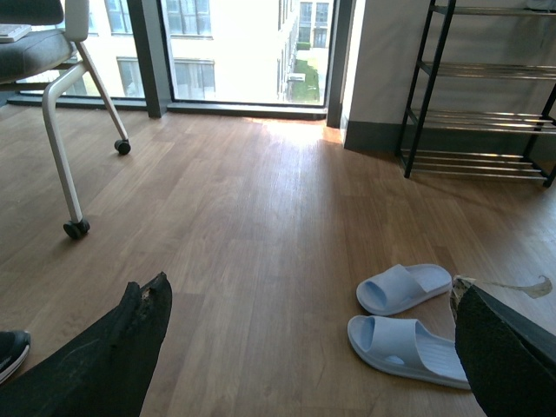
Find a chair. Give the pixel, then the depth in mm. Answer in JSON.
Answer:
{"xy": [30, 54], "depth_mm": 770}

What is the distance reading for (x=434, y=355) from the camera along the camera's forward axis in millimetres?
614

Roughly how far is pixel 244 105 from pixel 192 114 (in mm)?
275

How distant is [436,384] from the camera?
1.926 ft

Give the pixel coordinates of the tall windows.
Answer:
[235,52]

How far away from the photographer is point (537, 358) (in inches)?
2.78

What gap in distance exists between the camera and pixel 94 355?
2.64 inches

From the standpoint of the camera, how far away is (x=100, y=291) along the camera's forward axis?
0.756 m

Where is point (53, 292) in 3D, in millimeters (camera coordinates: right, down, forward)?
(-494, 173, 756)

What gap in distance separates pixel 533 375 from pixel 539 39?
4.791 ft

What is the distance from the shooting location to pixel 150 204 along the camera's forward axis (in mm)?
1056

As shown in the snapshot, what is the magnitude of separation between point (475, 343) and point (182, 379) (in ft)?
1.985

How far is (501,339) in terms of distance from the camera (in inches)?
3.09

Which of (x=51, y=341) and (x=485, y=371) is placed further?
(x=51, y=341)

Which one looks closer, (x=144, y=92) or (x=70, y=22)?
(x=70, y=22)

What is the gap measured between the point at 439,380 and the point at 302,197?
0.633 metres

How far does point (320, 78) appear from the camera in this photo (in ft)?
5.803

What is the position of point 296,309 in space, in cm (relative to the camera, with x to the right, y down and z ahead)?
(3.9, 19.9, 71.7)

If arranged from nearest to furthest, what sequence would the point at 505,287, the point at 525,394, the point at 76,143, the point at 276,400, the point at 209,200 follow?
1. the point at 525,394
2. the point at 276,400
3. the point at 505,287
4. the point at 209,200
5. the point at 76,143
